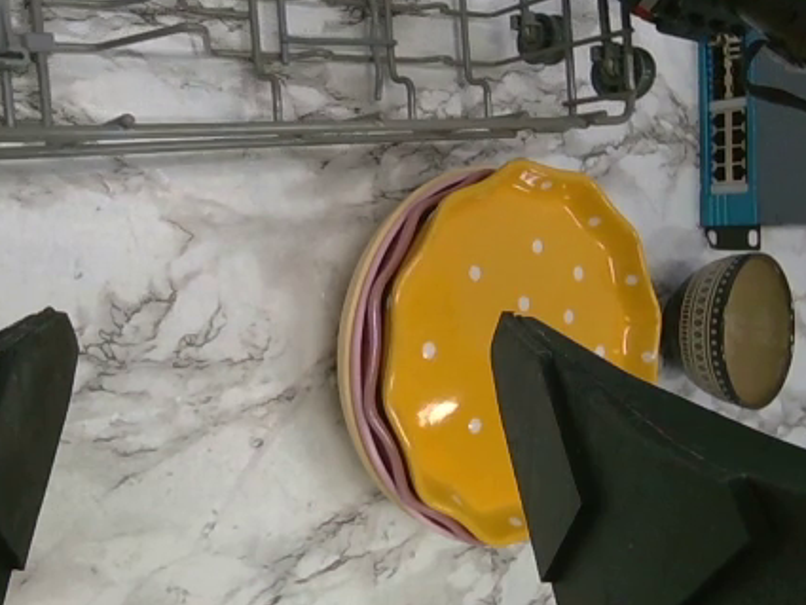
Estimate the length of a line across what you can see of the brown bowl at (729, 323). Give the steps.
True span: about 9.9 cm
Edge pixels: (728, 258), (728, 401)
Apparent span = 401 - 258 = 143 px
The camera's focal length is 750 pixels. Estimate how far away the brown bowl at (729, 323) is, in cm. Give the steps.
Distance = focal length * true span / apparent span = 750 * 9.9 / 143 = 51.9 cm
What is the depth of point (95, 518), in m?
0.313
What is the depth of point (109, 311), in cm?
31.6
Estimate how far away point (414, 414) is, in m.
0.355
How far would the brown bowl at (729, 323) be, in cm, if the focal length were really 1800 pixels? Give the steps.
Distance = focal length * true span / apparent span = 1800 * 9.9 / 143 = 124.6 cm
